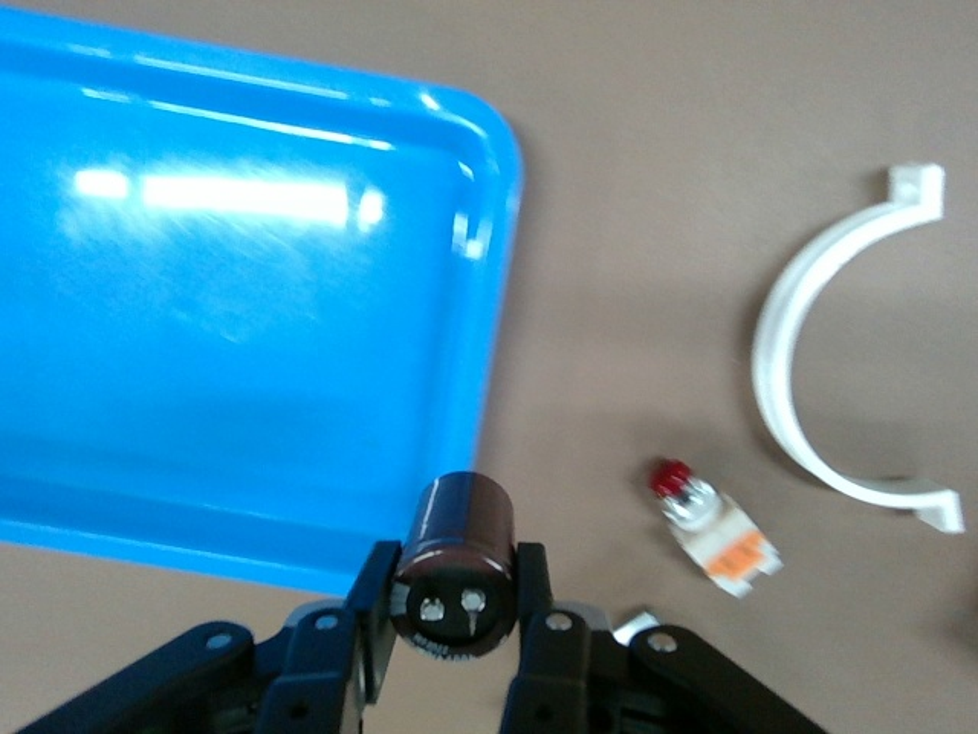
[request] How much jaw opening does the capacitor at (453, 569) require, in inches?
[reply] about 1.1 inches
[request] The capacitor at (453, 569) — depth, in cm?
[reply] about 13.2 centimetres
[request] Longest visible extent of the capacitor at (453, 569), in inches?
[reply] about 2.0 inches
